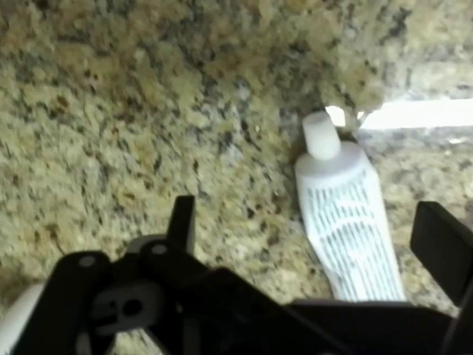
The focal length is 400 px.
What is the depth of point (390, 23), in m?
0.199
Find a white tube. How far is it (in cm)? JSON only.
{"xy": [349, 224], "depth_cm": 22.8}
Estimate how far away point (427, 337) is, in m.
0.086
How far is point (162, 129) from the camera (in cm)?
23.5
